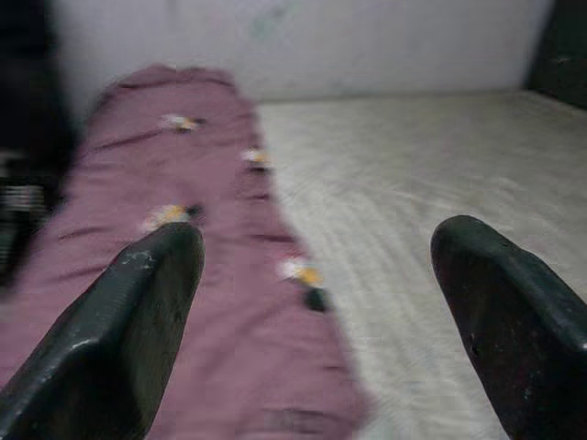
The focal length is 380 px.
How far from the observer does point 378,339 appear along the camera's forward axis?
536mm

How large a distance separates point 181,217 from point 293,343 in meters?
0.37

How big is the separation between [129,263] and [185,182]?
814 mm

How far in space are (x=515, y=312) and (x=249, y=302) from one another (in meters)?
0.51

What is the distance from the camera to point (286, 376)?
428 millimetres

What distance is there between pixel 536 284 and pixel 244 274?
1.842 ft

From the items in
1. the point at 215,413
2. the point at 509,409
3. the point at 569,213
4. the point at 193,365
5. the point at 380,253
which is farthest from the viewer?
the point at 569,213

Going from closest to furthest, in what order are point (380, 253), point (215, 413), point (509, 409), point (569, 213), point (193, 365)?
point (509, 409) → point (215, 413) → point (193, 365) → point (380, 253) → point (569, 213)

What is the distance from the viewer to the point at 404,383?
1.578 feet

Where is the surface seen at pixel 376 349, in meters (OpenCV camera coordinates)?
(0.112, 0.182, 0.523)

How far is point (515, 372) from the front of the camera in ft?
0.22

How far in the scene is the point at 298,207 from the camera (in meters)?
0.82

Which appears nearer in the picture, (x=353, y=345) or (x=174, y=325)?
(x=174, y=325)

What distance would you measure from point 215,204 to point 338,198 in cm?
27.8

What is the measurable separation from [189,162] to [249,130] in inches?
9.96

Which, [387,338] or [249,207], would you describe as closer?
[387,338]

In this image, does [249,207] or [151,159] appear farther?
[151,159]

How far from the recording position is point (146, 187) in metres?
0.84

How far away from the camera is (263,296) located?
567mm

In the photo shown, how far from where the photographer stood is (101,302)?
2.46 inches

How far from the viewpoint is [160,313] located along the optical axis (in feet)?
0.24

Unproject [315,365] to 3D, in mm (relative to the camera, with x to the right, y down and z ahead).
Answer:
(23, 179, 458)

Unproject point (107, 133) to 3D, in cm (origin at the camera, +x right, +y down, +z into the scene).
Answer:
(-52.5, -24.1, 102.9)
